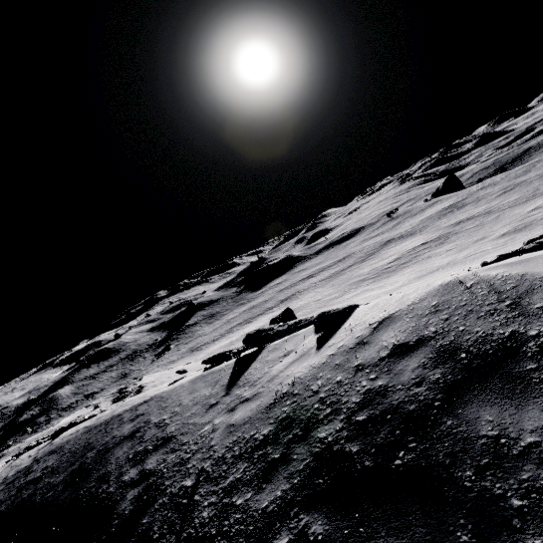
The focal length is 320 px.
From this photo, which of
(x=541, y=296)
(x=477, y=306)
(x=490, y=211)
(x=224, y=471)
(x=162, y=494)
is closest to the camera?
(x=541, y=296)

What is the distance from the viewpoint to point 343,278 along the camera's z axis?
201 feet

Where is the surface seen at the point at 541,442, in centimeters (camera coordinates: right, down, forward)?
(212, 135, 241)

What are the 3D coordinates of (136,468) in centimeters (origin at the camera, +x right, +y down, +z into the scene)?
(-298, 440, 710)

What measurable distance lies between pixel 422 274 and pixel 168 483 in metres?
33.5

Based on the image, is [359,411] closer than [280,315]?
Yes

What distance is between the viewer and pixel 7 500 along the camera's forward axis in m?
10.9

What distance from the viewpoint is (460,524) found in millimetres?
2301

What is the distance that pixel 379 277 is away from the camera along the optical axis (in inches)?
1787

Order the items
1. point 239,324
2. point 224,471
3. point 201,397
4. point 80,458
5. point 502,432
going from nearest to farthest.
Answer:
point 502,432 < point 224,471 < point 201,397 < point 80,458 < point 239,324

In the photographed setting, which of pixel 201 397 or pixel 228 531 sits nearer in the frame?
pixel 228 531

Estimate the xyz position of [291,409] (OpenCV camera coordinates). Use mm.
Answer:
(320, 2212, 5011)

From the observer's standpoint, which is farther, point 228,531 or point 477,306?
point 477,306

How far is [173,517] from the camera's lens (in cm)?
464

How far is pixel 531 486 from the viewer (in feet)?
7.29

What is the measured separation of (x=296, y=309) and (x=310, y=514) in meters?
50.0

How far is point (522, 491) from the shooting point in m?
2.23

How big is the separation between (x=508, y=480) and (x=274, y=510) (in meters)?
2.38

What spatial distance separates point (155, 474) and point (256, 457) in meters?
2.97

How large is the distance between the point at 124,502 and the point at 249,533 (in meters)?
4.06

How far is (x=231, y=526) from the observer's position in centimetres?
372

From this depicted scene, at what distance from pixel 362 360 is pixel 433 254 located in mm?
43406

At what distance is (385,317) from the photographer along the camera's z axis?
18.3 ft
